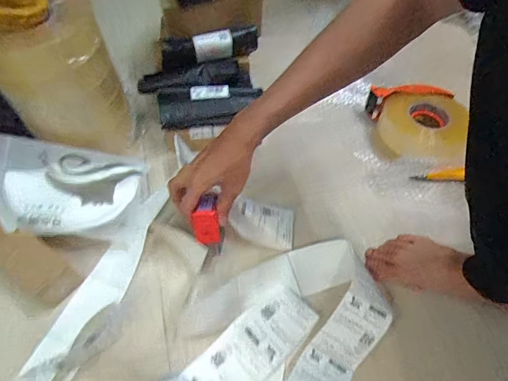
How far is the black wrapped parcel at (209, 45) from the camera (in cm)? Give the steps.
Edge pixels: (161, 55), (258, 38)
Real size ~ 20.5 cm
Size in pixels = sqrt((258 - 161)**2 + (55 - 38)**2) = 98 px
Focal length ~ 350 px
Depth = focal length * real size / size in pixels = 350 * 20.5 / 98 = 73.2 cm
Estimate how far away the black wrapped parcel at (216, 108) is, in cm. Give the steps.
Edge pixels: (158, 106), (262, 93)
Real size ~ 21.1 cm
Size in pixels = sqrt((262 - 158)**2 + (106 - 93)**2) = 105 px
Depth = focal length * real size / size in pixels = 350 * 21.1 / 105 = 70.3 cm
